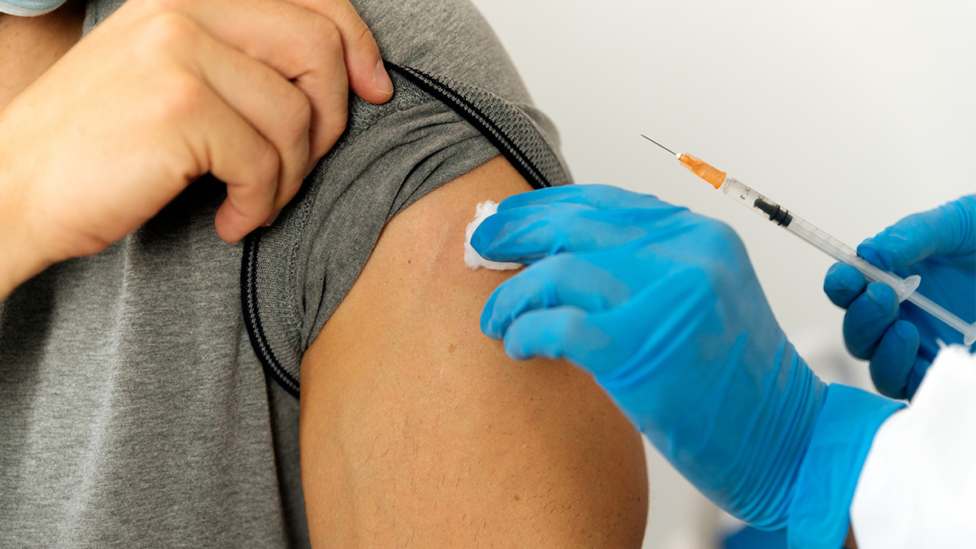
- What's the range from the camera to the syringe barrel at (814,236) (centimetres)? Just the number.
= 26
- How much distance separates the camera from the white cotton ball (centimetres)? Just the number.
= 23
